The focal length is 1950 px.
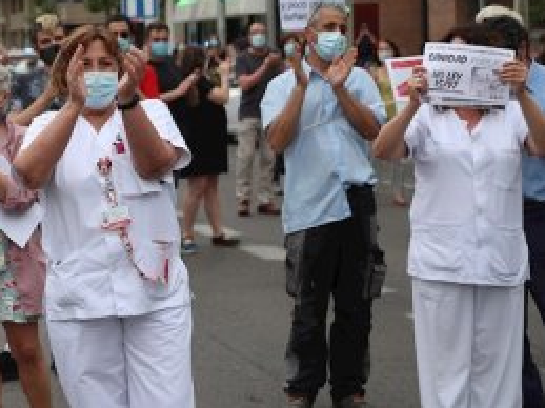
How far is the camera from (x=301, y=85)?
8789 millimetres

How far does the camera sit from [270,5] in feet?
114

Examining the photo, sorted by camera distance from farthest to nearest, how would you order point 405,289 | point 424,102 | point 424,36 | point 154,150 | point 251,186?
1. point 424,36
2. point 251,186
3. point 405,289
4. point 424,102
5. point 154,150

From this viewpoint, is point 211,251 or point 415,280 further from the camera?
point 211,251

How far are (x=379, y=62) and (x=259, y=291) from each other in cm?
1117

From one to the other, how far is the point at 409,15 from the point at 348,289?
38.2 meters

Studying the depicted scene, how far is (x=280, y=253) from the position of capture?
641 inches

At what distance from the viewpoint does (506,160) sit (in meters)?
7.51

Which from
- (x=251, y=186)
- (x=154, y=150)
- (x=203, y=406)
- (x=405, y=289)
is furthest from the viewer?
(x=251, y=186)

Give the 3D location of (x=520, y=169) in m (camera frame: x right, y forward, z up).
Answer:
(0.97, 7.69, 0.14)

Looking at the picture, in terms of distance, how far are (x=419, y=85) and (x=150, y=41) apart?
10333 mm

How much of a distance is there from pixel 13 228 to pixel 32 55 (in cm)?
490

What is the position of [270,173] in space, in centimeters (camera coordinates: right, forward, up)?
(-2, 2001, 31)

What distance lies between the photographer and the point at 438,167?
7.53 meters

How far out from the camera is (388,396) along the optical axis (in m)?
9.78

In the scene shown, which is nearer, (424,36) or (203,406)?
(203,406)

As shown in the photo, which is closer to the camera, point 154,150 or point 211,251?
point 154,150

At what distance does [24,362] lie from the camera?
8.21 metres

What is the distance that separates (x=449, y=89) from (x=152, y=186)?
1585 millimetres

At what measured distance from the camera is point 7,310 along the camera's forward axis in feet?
26.8

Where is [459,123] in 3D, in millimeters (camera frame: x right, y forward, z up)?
(720, 7533, 311)

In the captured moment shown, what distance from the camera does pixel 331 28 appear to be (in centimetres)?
868

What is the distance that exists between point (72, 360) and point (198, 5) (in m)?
51.8
